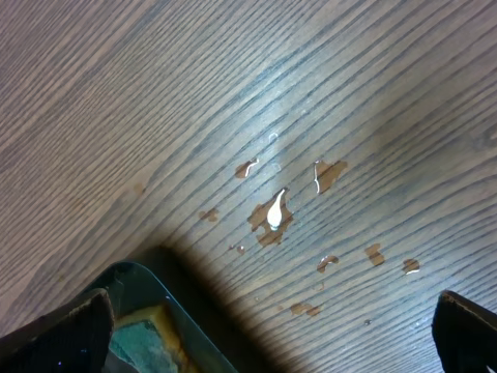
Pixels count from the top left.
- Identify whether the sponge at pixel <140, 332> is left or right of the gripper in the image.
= left
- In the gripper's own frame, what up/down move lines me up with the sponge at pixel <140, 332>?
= 13.7 cm down
